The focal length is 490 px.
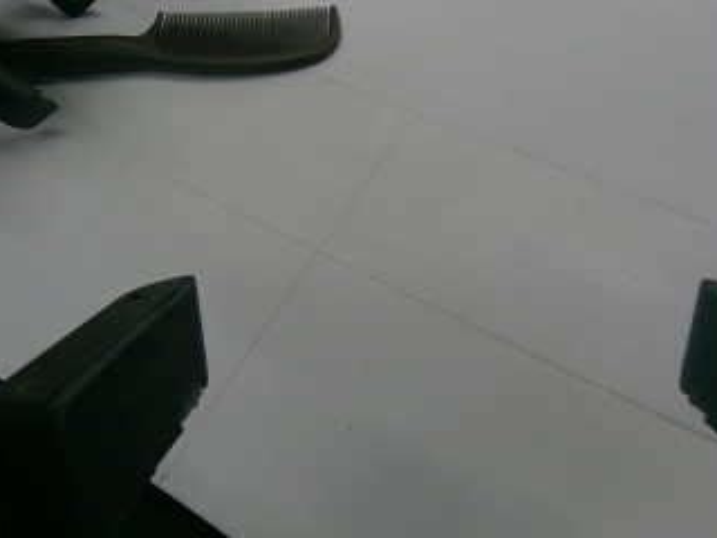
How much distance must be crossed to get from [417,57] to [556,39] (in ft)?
0.261

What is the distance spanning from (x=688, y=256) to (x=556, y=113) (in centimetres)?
9.5

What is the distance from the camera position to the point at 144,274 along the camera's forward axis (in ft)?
0.728

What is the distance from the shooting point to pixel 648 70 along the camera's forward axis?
0.817 feet

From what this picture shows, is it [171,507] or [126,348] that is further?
[171,507]

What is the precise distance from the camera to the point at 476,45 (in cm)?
26.8

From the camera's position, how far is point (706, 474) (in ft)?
0.530

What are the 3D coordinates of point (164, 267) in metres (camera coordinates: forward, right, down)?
(0.222, -0.085, -0.001)

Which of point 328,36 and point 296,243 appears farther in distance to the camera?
point 328,36

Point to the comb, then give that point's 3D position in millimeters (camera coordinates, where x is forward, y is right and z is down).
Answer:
(191,45), at (277, -92, -124)

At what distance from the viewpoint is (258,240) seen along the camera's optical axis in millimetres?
224

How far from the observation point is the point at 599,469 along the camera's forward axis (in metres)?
0.166

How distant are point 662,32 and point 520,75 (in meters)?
0.090

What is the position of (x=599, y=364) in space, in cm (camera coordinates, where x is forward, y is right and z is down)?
(18.3, 9.4, 3.7)

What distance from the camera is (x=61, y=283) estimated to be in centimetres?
22.4

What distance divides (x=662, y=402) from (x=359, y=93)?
202 millimetres

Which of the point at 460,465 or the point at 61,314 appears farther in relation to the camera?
the point at 61,314

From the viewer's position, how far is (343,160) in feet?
0.788
